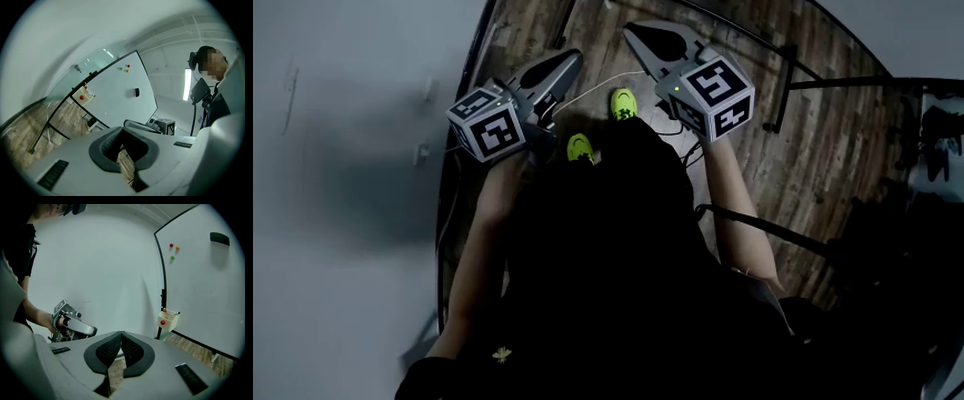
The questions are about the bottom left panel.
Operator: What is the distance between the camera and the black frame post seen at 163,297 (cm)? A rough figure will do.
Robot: 39 centimeters
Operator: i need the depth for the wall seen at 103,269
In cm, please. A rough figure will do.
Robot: 57 centimeters
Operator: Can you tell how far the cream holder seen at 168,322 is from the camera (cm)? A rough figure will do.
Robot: 28 centimeters
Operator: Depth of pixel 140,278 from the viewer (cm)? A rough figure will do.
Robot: 74 centimeters
